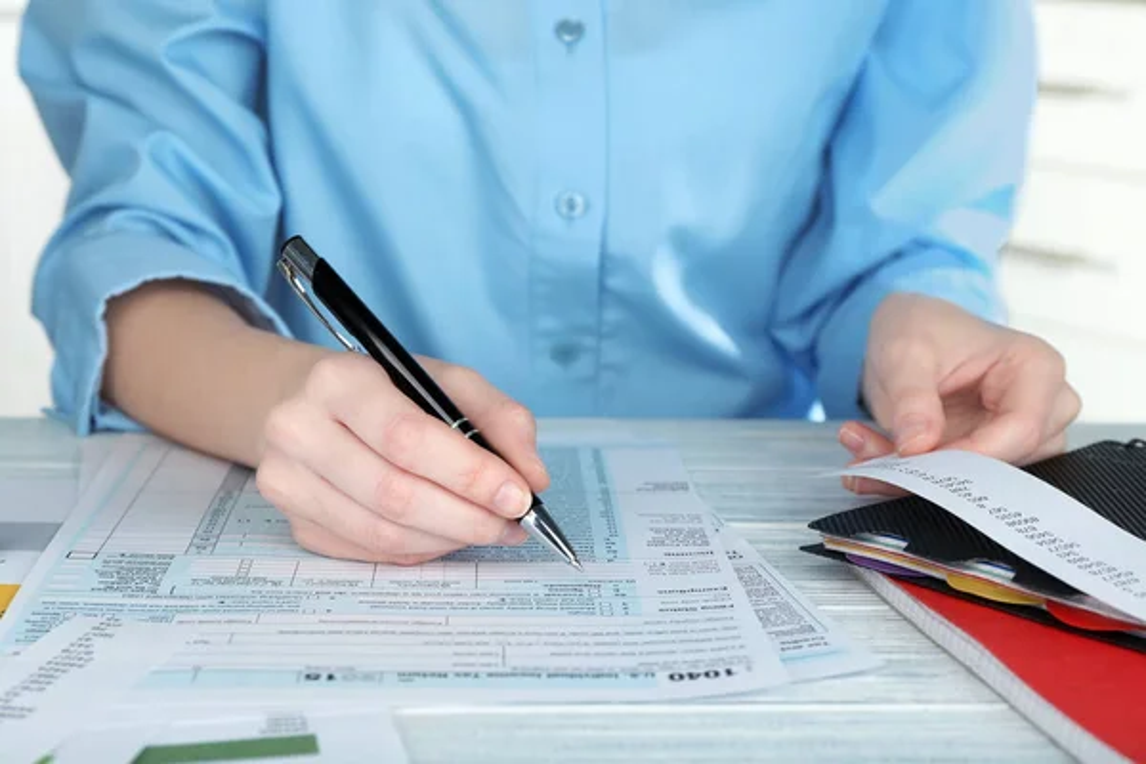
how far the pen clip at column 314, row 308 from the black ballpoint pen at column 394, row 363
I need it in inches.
roughly 1.6 inches
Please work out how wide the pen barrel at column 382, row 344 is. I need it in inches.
roughly 0.3 inches
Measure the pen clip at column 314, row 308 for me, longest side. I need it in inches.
roughly 1.6 inches
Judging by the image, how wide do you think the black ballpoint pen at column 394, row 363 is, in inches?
roughly 0.3 inches
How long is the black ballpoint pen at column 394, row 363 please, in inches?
roughly 5.1 inches
